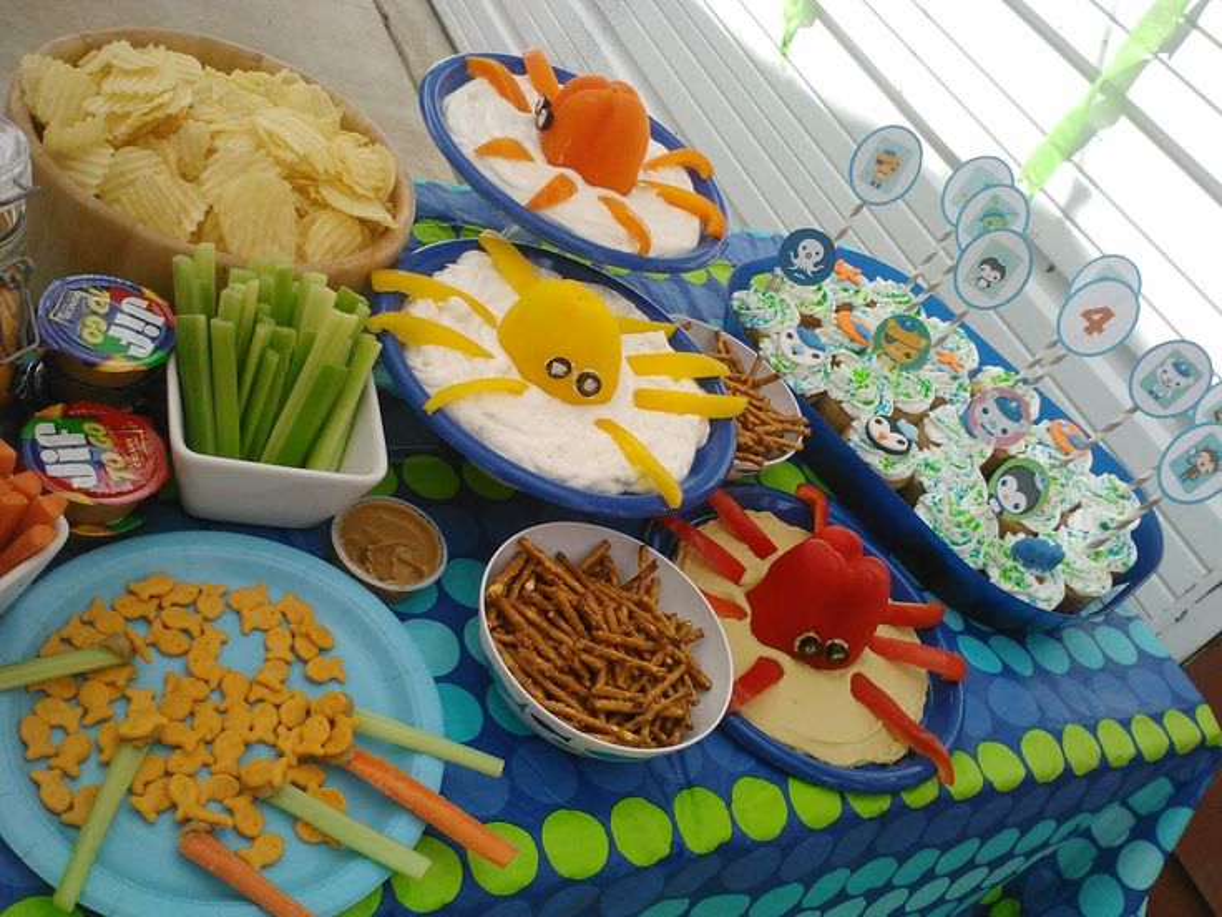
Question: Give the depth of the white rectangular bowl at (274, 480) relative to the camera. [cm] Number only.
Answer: 75.4

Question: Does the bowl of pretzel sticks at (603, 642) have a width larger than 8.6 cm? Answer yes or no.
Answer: Yes

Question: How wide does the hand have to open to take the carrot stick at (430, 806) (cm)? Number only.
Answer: 1.4

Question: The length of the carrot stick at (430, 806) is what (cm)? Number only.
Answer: 9.6

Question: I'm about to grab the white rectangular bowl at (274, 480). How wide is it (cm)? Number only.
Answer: 11.3

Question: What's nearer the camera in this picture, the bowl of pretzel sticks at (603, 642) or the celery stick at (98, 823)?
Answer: celery stick

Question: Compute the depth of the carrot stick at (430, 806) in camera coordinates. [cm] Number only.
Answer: 71.4

